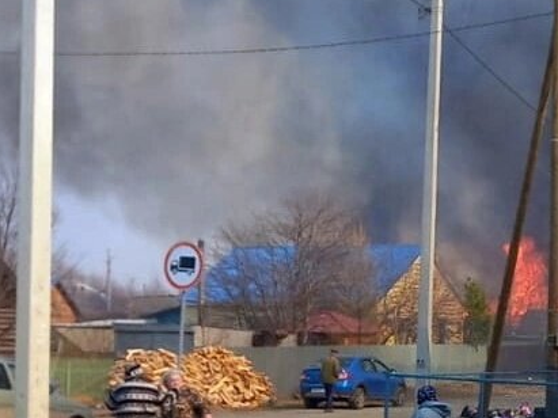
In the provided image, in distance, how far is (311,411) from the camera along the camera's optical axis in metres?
35.7

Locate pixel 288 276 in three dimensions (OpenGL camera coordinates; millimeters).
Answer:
(394, -2644, -57843)

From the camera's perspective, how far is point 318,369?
123 feet

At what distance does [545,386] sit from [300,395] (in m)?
20.8

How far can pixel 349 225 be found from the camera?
5912 centimetres

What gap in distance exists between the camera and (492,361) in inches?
949

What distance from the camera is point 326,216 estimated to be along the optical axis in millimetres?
59062

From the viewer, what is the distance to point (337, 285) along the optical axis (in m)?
57.8

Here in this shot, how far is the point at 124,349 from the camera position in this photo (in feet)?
144

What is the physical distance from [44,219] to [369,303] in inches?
1705

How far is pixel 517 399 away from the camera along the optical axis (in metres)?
28.4

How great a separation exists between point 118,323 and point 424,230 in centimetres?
2441

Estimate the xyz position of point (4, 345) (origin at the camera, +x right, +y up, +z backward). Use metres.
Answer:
(-7.31, -3.68, -40.72)

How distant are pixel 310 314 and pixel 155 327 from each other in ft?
46.9

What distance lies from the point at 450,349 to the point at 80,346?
1464cm

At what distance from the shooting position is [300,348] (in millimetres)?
41819

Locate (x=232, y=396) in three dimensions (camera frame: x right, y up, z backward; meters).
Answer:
(-1.11, -4.62, -36.36)
